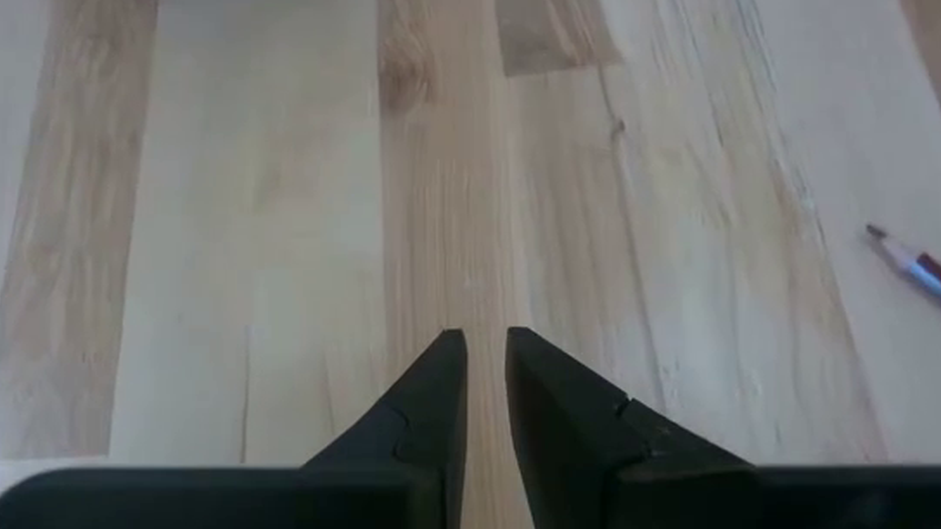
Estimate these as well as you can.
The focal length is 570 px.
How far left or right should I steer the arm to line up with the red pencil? 12.8 centimetres to the right.
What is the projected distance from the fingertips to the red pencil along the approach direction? About 5.3 centimetres.
